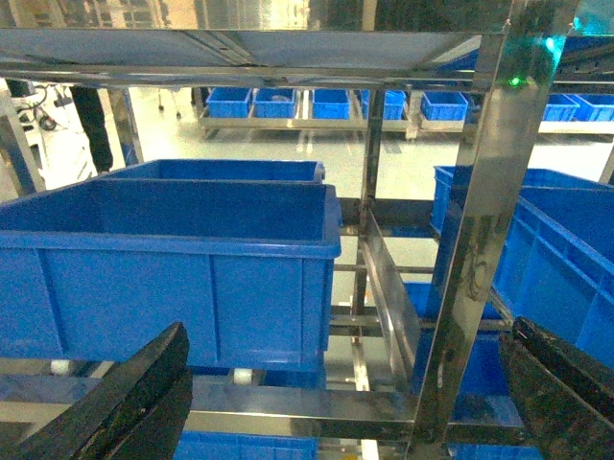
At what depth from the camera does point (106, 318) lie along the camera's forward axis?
45.6cm

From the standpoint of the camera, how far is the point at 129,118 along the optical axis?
987 mm

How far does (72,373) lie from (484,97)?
1.783 ft

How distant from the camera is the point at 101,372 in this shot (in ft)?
1.604

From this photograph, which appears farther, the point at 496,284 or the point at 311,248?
the point at 496,284

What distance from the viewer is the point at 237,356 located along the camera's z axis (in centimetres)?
46.5

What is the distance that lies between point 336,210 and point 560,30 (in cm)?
34.4

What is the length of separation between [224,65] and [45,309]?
0.367 m

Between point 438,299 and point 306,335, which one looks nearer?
point 438,299

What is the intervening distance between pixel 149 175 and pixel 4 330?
1.936 ft

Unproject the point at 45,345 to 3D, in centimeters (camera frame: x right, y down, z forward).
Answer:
(-33.2, 12.9, 47.4)

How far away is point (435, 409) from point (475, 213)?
22.5 cm

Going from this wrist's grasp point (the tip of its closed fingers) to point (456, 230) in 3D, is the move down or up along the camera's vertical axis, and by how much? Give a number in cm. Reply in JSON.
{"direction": "up", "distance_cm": 3.1}

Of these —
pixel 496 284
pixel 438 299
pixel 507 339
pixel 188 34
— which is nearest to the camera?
pixel 507 339

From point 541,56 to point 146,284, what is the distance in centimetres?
41.5

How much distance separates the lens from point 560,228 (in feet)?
1.521

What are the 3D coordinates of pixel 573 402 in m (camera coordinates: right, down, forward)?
(0.052, 0.033, 0.078)

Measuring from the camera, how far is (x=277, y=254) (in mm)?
402

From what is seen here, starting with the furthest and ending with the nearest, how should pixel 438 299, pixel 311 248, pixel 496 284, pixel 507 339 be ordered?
pixel 496 284 → pixel 311 248 → pixel 438 299 → pixel 507 339

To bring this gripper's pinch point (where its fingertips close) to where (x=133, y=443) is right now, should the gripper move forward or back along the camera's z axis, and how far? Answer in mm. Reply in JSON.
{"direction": "back", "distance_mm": 26}

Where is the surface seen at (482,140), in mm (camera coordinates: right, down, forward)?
(112, -68, 261)

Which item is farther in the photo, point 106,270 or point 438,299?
point 106,270

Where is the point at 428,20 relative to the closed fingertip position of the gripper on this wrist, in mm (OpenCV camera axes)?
(56, -150, 122)

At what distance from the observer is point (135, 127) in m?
1.004

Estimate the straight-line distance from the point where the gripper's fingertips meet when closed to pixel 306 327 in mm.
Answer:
356

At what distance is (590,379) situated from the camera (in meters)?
0.074

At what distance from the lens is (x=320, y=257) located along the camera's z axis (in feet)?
1.312
